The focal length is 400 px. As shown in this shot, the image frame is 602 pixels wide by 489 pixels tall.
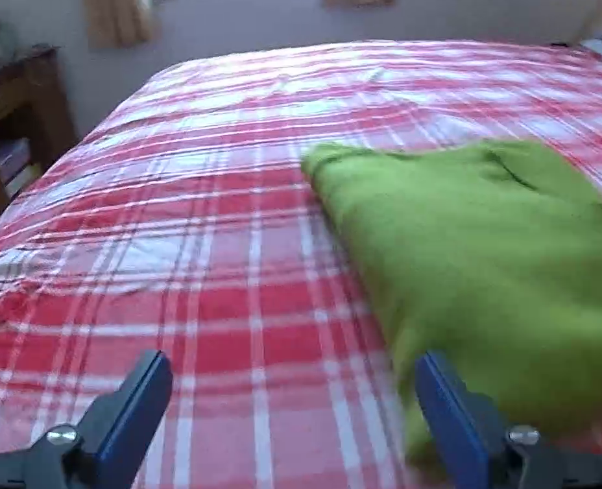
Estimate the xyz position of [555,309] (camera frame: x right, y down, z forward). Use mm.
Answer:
(120, 30, 157)

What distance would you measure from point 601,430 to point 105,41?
2235 millimetres

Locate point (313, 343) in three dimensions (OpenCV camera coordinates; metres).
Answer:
(0.007, 0.055, 0.218)

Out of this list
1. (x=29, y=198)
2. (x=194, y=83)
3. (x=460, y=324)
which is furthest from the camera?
(x=194, y=83)

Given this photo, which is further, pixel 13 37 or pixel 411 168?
pixel 13 37

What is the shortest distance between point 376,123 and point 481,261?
351 mm

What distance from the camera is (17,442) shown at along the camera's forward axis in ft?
0.514

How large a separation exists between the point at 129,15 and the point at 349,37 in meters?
1.150

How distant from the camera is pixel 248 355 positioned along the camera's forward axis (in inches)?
8.42

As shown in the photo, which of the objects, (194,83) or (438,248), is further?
(194,83)

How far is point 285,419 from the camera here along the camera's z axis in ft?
0.584

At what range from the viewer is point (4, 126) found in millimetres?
1521

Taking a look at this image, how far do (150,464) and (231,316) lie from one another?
105 millimetres

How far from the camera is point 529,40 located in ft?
6.055

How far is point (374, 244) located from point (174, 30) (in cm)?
206.1

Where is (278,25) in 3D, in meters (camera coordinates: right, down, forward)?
(-0.109, -1.142, 1.848)

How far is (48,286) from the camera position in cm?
26.4

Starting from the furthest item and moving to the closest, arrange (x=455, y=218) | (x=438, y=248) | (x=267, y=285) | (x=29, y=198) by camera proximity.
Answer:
(x=29, y=198) → (x=267, y=285) → (x=455, y=218) → (x=438, y=248)

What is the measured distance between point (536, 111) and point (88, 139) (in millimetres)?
753

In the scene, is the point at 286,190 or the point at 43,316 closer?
the point at 43,316

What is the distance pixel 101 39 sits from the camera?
166.5 centimetres

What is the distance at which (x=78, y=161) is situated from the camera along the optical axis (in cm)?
51.5

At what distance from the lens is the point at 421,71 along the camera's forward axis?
75.6 cm
